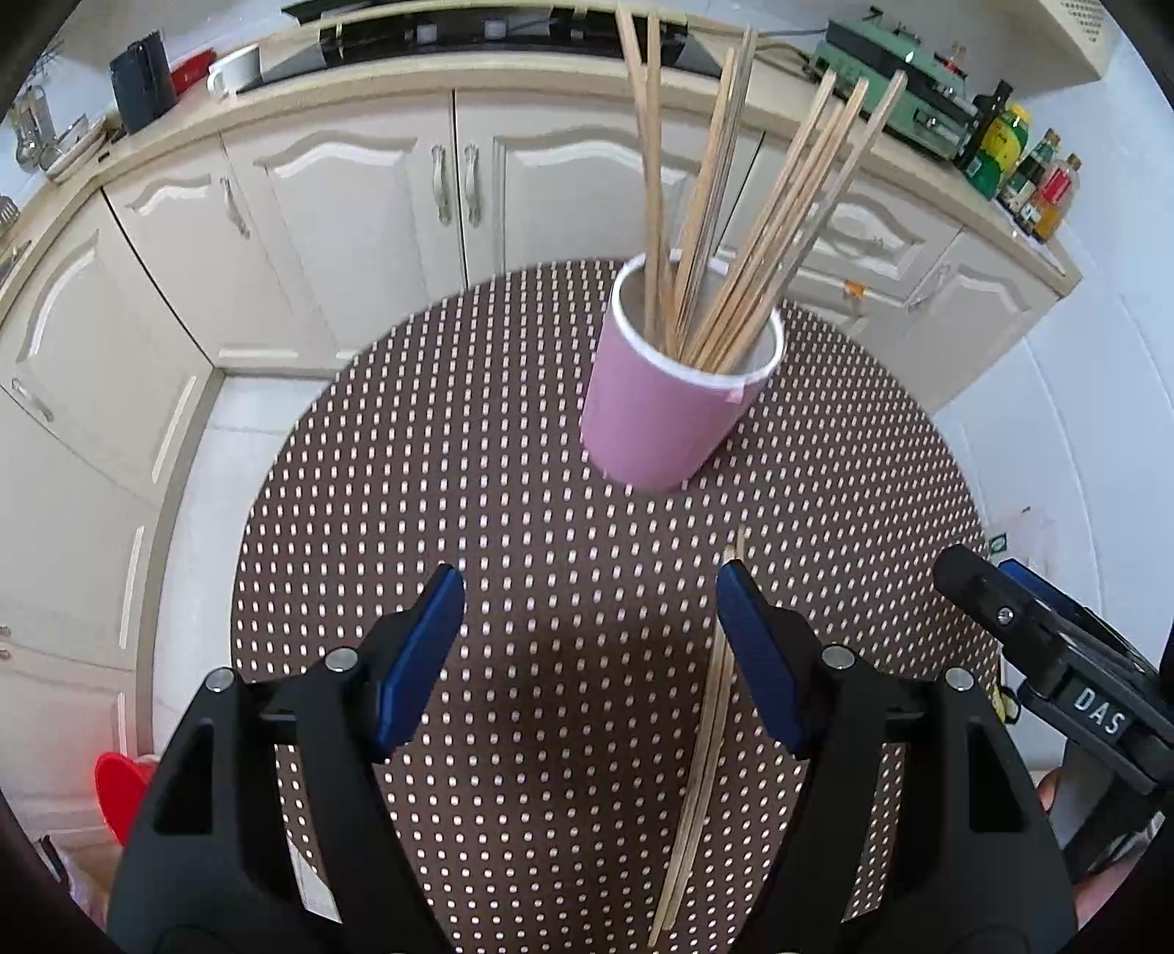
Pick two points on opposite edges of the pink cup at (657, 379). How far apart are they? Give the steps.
Physical size: about 7.0 cm
Opposite edges: (595, 354), (742, 413)
Size in pixels = sqrt((742 - 595)^2 + (413 - 354)^2) = 158 px
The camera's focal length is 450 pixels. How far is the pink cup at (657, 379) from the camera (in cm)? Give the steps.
Depth = focal length * physical size / size in pixels = 450 * 7.0 / 158 = 19.9 cm
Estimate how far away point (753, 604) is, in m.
0.093
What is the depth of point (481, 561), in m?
0.232
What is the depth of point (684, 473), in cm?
24.9
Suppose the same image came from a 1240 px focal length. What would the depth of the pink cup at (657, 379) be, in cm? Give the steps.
Depth = focal length * physical size / size in pixels = 1240 * 7.0 / 158 = 54.9 cm
